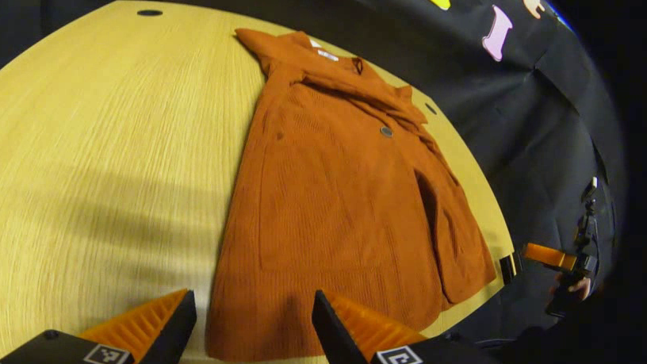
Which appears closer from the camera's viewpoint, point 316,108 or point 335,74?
point 316,108

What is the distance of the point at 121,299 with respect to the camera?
93mm

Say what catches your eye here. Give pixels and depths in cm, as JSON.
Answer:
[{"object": "rust button-front shirt", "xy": [341, 206], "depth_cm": 22.8}]

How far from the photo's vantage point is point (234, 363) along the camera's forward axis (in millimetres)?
109

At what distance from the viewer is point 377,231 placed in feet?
0.774

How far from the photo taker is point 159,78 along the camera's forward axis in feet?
0.687

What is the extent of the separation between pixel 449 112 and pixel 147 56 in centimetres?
111.6

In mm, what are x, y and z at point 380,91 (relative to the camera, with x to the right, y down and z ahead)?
(112, -184, 430)

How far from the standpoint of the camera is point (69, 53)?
0.154 metres

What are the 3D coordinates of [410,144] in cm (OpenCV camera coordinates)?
(15.0, -7.1, 41.2)

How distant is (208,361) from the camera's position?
0.102 meters

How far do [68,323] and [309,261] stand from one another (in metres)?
0.170

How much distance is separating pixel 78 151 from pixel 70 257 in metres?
0.093

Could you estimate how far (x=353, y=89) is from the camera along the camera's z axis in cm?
37.1

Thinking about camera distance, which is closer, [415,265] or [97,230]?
[97,230]

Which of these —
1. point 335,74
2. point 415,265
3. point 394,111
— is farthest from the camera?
point 394,111

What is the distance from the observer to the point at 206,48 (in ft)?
0.972

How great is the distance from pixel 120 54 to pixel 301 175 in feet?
0.929
